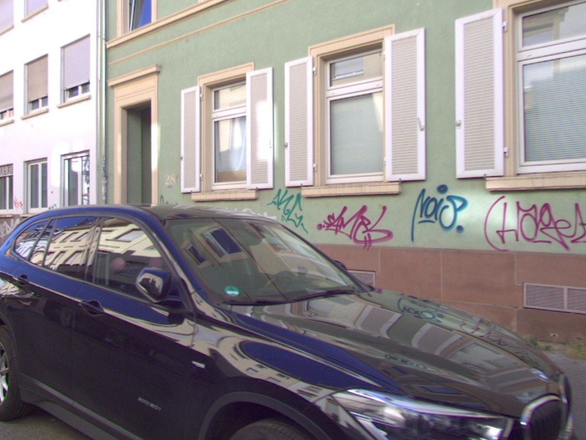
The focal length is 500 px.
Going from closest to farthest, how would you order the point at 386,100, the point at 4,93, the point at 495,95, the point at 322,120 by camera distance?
the point at 495,95 → the point at 386,100 → the point at 322,120 → the point at 4,93

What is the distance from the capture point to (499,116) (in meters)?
5.95

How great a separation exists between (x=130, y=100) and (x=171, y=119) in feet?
4.60

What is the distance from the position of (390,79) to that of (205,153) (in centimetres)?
357

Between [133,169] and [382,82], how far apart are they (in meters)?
5.95

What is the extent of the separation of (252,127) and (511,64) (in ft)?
12.3

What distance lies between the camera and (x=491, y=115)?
6.00 meters

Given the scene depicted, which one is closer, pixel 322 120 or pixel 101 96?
pixel 322 120

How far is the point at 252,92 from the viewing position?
8014 mm

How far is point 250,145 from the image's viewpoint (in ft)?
26.4

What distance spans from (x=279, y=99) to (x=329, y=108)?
0.80 meters

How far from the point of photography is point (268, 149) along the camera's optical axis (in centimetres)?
787

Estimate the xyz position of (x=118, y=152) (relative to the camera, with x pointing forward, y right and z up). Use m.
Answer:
(10.29, -3.75, 1.40)

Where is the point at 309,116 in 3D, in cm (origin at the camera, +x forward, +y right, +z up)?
(739, 23, 148)

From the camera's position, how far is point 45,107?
12.1 meters

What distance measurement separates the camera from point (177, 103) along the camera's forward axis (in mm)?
9206

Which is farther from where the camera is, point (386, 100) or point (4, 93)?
point (4, 93)

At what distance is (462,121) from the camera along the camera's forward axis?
6.20 meters

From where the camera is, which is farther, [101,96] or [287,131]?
[101,96]

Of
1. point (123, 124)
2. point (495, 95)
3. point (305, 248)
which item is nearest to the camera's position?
point (305, 248)

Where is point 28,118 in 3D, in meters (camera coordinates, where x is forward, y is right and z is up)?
(12.67, -7.12, 2.67)

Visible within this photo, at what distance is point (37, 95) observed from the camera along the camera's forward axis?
12560mm

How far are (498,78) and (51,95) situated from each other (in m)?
10.4
